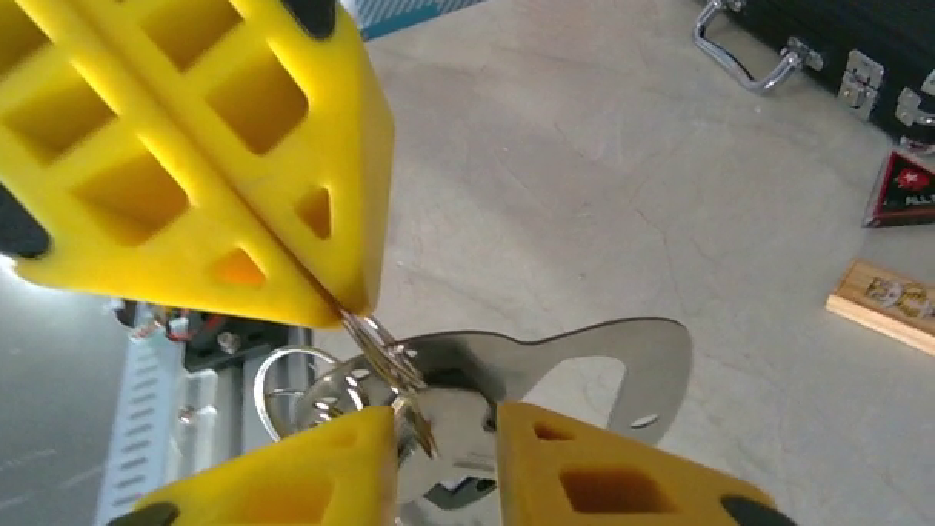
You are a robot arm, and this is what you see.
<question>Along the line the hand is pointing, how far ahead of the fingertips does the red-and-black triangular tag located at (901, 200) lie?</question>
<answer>24.4 centimeters</answer>
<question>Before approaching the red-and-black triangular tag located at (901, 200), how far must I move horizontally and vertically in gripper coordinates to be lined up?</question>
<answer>26.5 centimeters right, then 7.4 centimeters down</answer>
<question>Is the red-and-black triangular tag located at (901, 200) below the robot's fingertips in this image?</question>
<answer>no</answer>
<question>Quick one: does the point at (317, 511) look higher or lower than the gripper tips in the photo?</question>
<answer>lower</answer>
